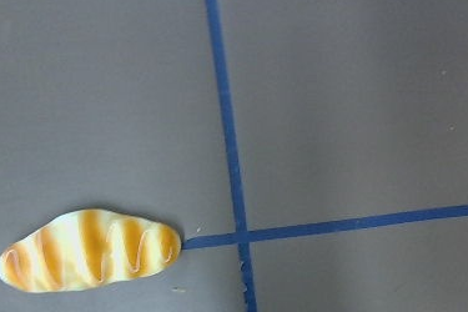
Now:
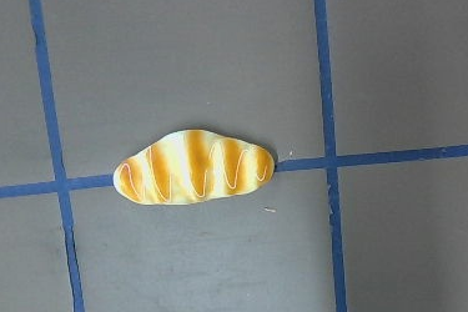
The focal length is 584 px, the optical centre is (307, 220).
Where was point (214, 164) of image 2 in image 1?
[112, 246]
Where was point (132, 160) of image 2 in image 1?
[20, 245]
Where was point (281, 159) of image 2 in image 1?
[188, 236]
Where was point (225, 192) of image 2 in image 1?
[126, 275]
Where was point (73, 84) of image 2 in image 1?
out of view
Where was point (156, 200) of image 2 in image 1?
[48, 287]
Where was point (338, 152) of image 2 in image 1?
[250, 227]
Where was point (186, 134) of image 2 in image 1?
[80, 215]
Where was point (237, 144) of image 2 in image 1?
[138, 223]
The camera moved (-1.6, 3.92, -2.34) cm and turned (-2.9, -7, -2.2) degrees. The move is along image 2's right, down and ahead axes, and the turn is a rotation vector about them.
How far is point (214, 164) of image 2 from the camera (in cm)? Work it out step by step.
Same point in image 1: (112, 246)
Lens distortion: small
With the camera's turn undone = (112, 246) rotated by (2.9, 7, 2.2) degrees = (188, 210)
Shift in y = 210 - 164 = 46 px
Pixels from centre = 210 - 220 = -10 px
Depth = (focal length * move down - pixels from centre * move ahead) / shift = (584 * 3.92 - (-10) * (-2.34)) / 46 = (2289.28 - 23.4) / 46 = 2265.88 / 46 = 49.3 cm
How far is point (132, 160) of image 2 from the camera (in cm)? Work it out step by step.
Same point in image 1: (20, 245)
Lens distortion: small
With the camera's turn undone = (20, 245) rotated by (2.9, 7, 2.2) degrees = (104, 206)
Shift in y = 206 - 160 = 46 px
Pixels from centre = 206 - 220 = -14 px
Depth = (focal length * move down - pixels from centre * move ahead) / shift = (584 * 3.92 - (-14) * (-2.34)) / 46 = (2289.28 - 32.76) / 46 = 2256.52 / 46 = 49.1 cm
